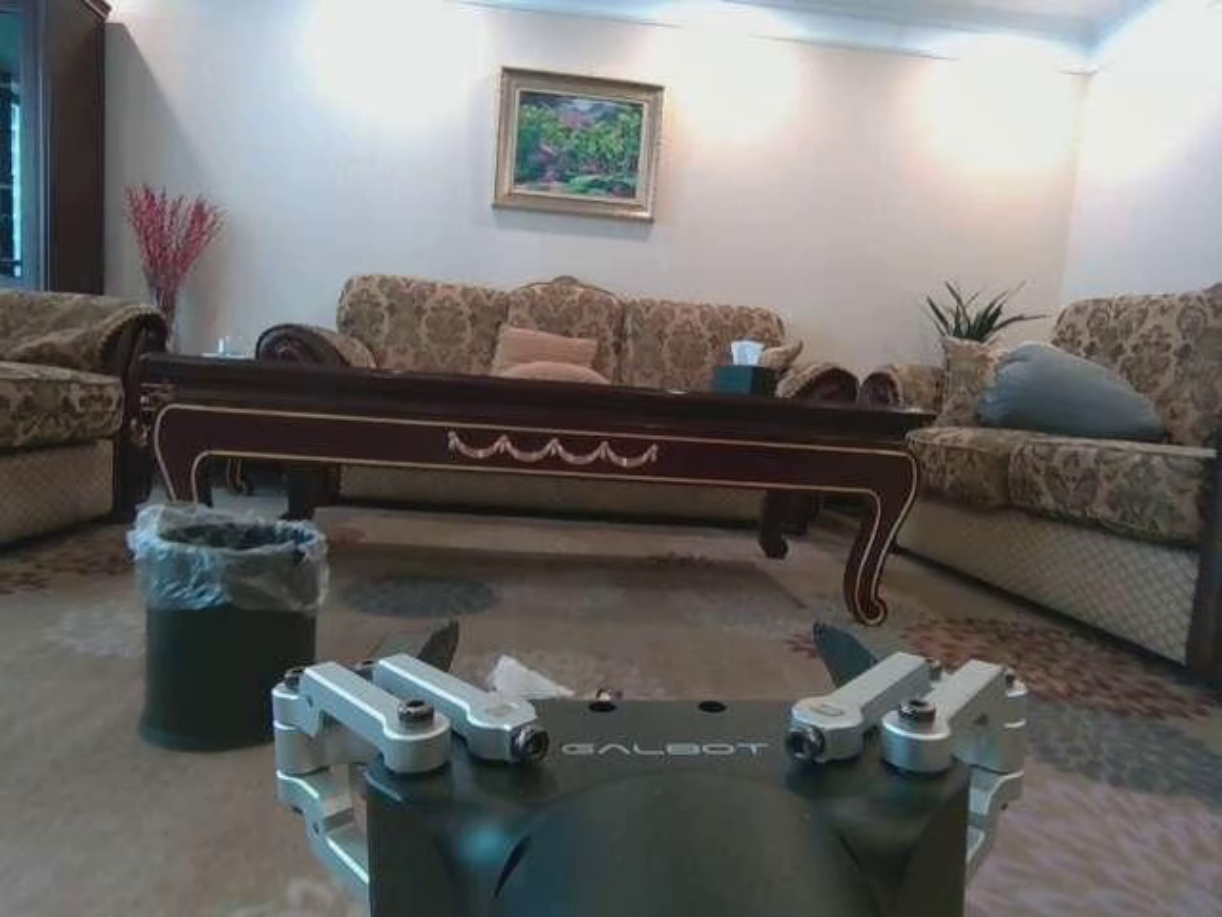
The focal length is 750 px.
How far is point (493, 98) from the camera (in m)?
3.596
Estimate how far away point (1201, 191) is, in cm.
313.6
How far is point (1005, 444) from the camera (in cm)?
199.2
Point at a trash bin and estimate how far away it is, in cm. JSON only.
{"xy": [231, 583], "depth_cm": 92.7}
